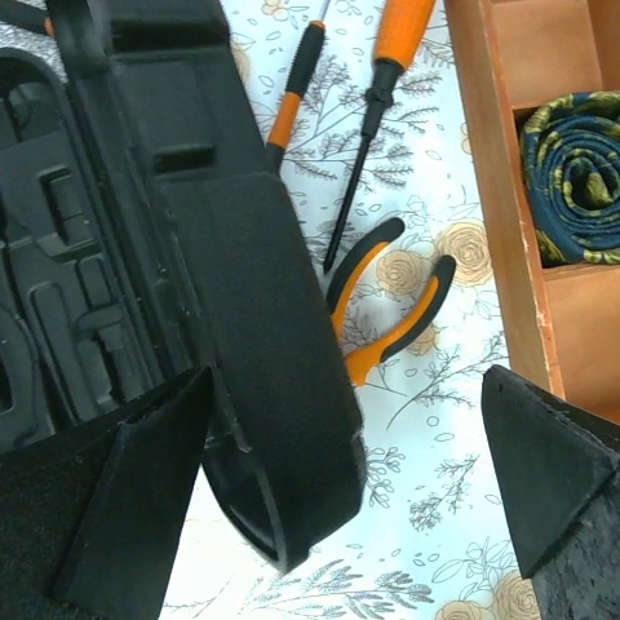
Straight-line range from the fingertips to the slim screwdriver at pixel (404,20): 22.5 cm.
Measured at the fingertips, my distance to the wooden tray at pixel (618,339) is 21.5 cm.
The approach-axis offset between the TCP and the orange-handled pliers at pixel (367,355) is 7.6 cm.
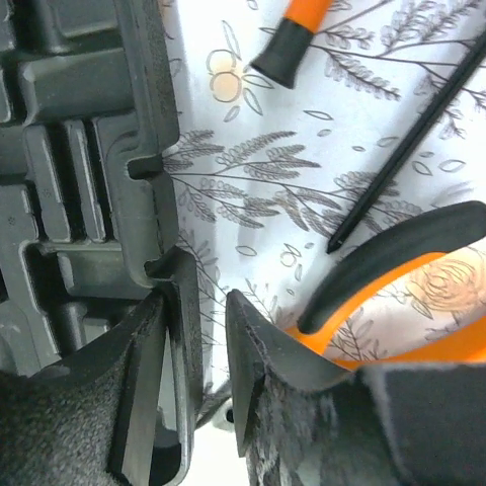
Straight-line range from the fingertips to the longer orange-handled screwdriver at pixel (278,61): 8.5 cm.
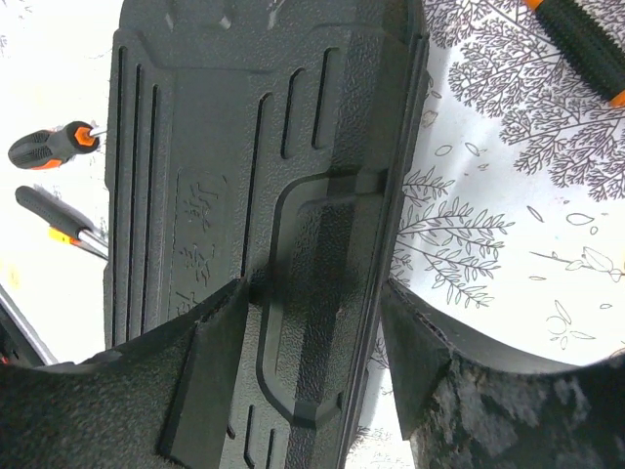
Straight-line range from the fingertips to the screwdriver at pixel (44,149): 27.5 cm.
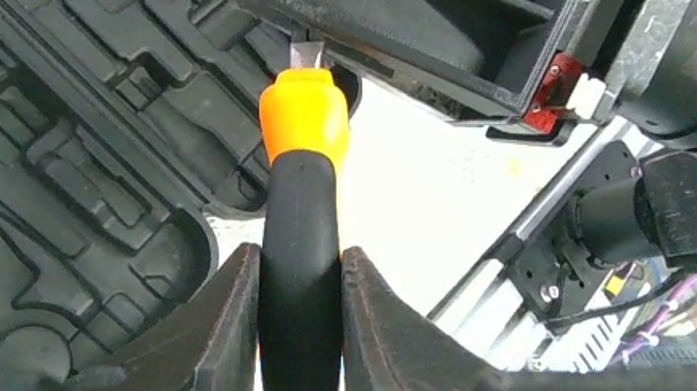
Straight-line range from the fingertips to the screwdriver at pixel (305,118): 3.3 cm.
